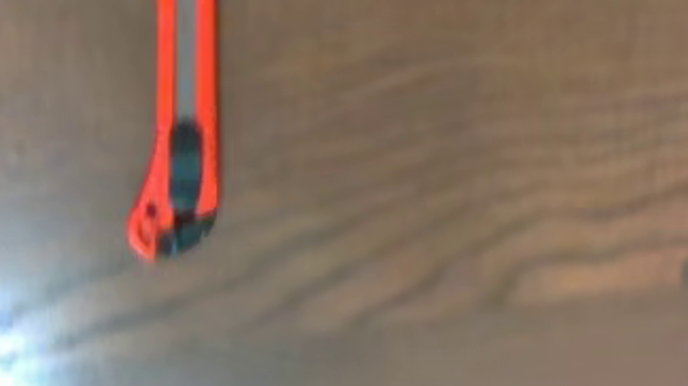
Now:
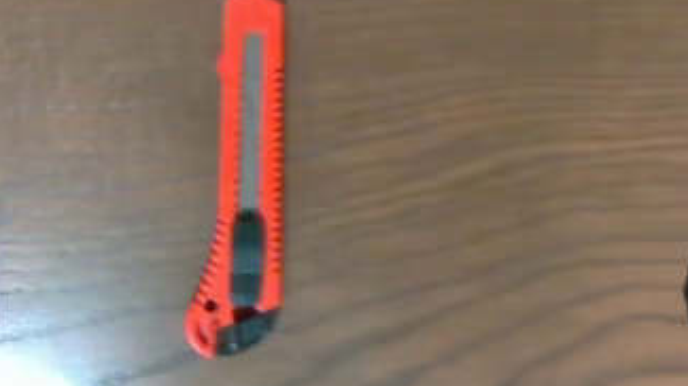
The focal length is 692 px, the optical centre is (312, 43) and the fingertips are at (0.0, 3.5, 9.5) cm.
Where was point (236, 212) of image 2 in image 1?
[174, 123]
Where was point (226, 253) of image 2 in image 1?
[164, 161]
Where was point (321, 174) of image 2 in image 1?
[254, 86]
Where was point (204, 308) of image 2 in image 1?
[146, 214]
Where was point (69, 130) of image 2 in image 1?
[7, 47]
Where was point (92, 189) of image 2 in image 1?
[31, 104]
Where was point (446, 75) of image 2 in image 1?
out of view
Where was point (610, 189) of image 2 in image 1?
[525, 97]
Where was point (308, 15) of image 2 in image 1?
out of view
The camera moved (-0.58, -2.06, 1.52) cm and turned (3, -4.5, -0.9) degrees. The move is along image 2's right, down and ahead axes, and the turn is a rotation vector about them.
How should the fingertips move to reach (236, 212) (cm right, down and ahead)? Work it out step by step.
Match in image 1: (174, 123)
Lens distortion: small
Corrected for the turn = (174, 123) rotated by (-3, 4.5, 0.9) degrees = (227, 157)
Disparity in y = 157 - 212 = -55 px
Pixels from centre = 157 - 43 = 114 px
Depth = (focal length * move down - pixels from centre * move ahead) / disparity = (692 * (-2.06) - 114 * 1.52) / (-55) = (-1425.52 - 173.28) / (-55) = -1598.8 / (-55) = 29.1 cm
Right of the camera = (x - centre x) * depth / focal length = (236 - 312) * 29.1 / 692 = -3.2 cm
Down from the camera = (y - centre y) * depth / focal length = (212 - 43) * 29.1 / 692 = 7.1 cm
Offset = (right, down, depth) - fingertips = (-3.2, 7.1, 29.1) - (0.0, 3.5, 9.5) = (-3.2, 3.6, 19.6) cm
Between the fingers? no
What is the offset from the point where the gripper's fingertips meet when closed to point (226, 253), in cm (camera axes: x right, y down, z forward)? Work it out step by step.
Match in image 1: (164, 161)
Lens distortion: small
Corrected for the turn = (164, 161) rotated by (-3, 4.5, 0.9) degrees = (217, 195)
Disparity in y = 195 - 253 = -58 px
Pixels from centre = 195 - 43 = 152 px
Depth = (focal length * move down - pixels from centre * move ahead) / disparity = (692 * (-2.06) - 152 * 1.52) / (-58) = (-1425.52 - 231.04) / (-58) = -1656.56 / (-58) = 28.6 cm
Right of the camera = (x - centre x) * depth / focal length = (226 - 312) * 28.6 / 692 = -3.6 cm
Down from the camera = (y - centre y) * depth / focal length = (253 - 43) * 28.6 / 692 = 8.7 cm
Offset = (right, down, depth) - fingertips = (-3.6, 8.7, 28.6) - (0.0, 3.5, 9.5) = (-3.6, 5.2, 19.1) cm
Between the fingers? no
